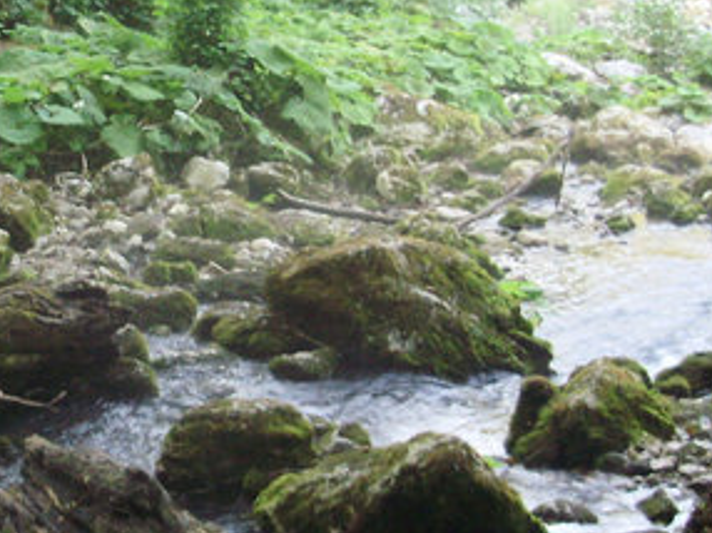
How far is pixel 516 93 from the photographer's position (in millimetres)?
15701

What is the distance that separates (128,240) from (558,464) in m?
3.72

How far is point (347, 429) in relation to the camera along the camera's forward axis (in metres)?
6.32

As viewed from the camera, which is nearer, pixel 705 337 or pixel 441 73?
pixel 705 337

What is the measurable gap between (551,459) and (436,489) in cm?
122

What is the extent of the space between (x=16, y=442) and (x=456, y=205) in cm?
595

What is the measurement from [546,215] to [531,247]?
976 millimetres

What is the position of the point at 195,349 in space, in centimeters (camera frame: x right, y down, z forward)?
(-93, 48, 748)

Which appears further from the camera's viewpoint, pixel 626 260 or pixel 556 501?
pixel 626 260

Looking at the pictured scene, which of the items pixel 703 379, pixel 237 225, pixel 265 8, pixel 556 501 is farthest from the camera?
pixel 265 8

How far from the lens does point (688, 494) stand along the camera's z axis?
5.84m

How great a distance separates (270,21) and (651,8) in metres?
6.94

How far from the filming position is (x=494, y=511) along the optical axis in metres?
5.17

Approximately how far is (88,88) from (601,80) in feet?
27.2

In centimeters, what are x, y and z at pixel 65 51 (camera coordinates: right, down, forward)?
(-256, -191, 1122)

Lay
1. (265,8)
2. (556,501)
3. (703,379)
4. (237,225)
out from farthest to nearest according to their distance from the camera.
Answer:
(265,8) > (237,225) > (703,379) > (556,501)

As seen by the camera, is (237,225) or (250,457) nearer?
(250,457)

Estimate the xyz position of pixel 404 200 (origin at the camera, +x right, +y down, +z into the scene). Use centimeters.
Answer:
(39, -56, 1112)

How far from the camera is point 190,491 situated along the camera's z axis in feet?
18.7

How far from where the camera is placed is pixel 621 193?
39.4 ft

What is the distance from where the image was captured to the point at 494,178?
12415 millimetres

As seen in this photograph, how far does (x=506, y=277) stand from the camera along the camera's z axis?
372 inches

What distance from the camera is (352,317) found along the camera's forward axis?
7.47 meters
